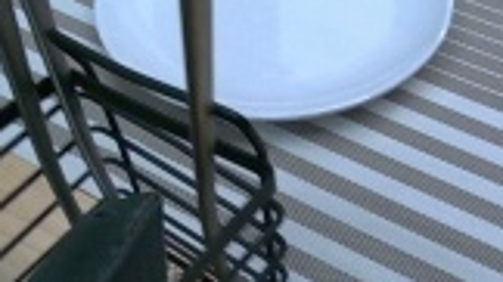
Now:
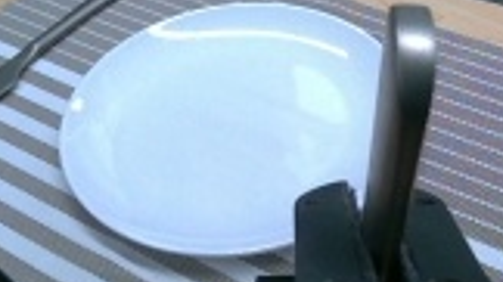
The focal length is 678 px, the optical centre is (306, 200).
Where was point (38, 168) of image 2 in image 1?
hidden
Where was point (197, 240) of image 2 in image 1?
[240, 106]
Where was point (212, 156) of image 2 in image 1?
[249, 33]
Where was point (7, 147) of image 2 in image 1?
hidden
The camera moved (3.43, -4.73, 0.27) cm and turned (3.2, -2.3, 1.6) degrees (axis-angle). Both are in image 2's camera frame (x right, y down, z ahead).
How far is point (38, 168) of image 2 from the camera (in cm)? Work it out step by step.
Same point in image 1: hidden, so can't triangulate
Estimated depth ≈ 39.3 cm
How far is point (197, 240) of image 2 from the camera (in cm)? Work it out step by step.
Same point in image 1: (240, 106)
Lens distortion: small
Corrected for the turn = (240, 106) rotated by (-3.2, 2.3, -1.6) degrees = (266, 146)
Parallax in y = 146 - 240 = -94 px
Pixels from centre = 146 - 200 = -54 px
Depth = (focal length · move down - pixels from centre · move ahead) / parallax = (678 · (-4.73) - (-54) · 0.27) / (-94) = (-3206.94 - (-14.58)) / (-94) = -3192.36 / (-94) = 34.0 cm
